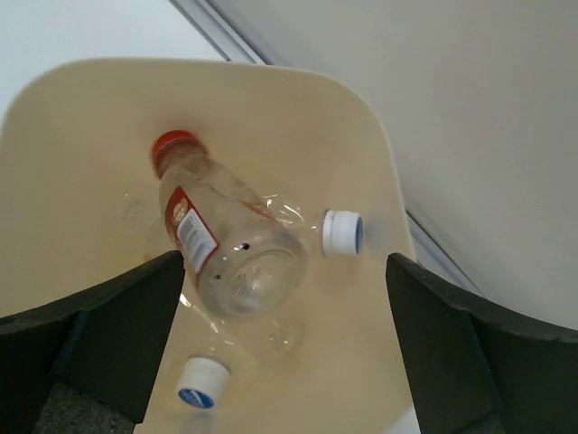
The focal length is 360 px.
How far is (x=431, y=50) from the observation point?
1.071ft

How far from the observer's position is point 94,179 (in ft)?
0.76

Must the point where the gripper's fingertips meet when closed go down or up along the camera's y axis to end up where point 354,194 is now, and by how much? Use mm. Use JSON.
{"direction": "up", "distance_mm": 33}

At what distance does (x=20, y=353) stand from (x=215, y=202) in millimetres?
145

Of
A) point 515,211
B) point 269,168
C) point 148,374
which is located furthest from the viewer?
point 515,211

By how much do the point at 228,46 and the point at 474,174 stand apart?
1.271 ft

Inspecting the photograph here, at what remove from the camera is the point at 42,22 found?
0.47 metres

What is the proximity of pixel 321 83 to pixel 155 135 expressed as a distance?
0.12 metres

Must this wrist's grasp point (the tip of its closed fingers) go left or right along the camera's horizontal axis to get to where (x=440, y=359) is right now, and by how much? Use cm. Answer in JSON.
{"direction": "right", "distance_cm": 4.4}

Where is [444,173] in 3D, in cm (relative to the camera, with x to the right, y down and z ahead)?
(17.0, -4.8, 40.7)

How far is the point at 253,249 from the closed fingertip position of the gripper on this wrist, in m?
0.05

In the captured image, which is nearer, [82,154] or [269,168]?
[82,154]

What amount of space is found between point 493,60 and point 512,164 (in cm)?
10.2

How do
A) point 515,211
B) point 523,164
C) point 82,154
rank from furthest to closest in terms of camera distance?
1. point 515,211
2. point 523,164
3. point 82,154

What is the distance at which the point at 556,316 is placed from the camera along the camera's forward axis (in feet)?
1.36

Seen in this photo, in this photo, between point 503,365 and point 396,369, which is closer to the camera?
point 503,365

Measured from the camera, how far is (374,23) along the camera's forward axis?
35.5cm

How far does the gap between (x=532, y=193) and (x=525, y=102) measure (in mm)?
95

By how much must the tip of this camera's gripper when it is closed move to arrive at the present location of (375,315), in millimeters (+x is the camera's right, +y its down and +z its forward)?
(52, 40, 58)

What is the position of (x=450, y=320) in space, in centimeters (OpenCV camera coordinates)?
(3.8, 2.6, 8.7)

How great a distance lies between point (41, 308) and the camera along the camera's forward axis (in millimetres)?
88

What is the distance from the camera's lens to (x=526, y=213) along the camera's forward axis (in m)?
0.36

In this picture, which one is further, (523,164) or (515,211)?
(515,211)

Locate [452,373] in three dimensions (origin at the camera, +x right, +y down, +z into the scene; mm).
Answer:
(38, 39, 86)

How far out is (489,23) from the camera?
277mm

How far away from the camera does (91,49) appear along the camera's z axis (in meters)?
0.48

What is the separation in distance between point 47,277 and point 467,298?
7.97 inches
